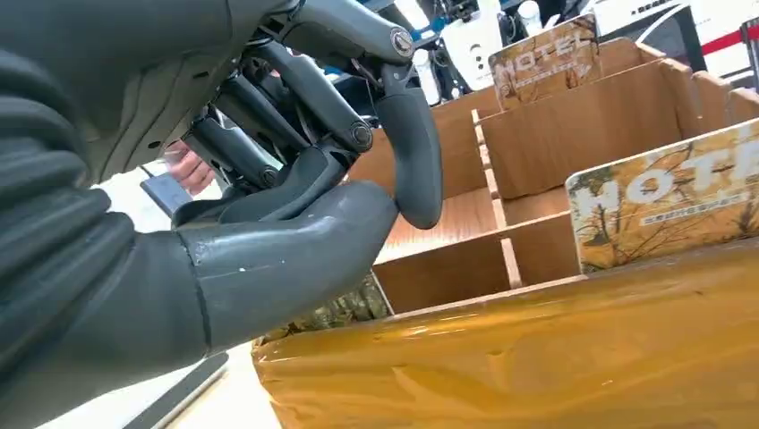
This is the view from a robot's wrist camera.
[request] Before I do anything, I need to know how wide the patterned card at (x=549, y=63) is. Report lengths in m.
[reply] I'd estimate 0.032 m.
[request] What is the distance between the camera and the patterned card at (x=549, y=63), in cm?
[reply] Around 20.0 cm.
